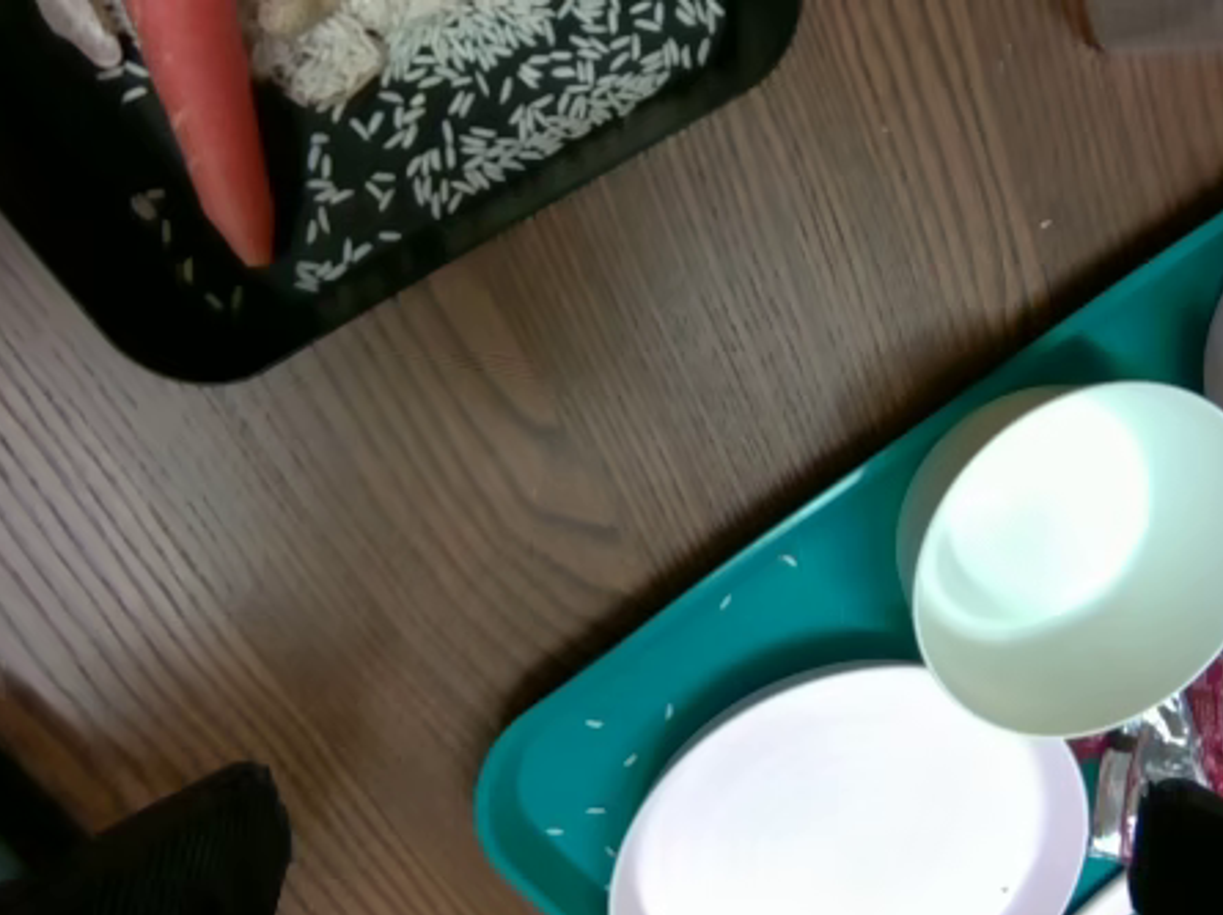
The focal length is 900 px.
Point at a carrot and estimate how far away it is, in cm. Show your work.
Position in the image: (193, 42)
Edge pixels: (176, 137), (257, 120)
Apparent size = sqrt((257 - 176)^2 + (137 - 120)^2) = 83 px
True size ≈ 1.9 cm
Depth = focal length * true size / apparent size = 900 * 1.9 / 83 = 20.6 cm
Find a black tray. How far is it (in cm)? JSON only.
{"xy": [4, 86], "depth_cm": 21.4}
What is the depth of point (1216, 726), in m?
0.307
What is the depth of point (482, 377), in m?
0.267
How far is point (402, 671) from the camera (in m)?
0.294
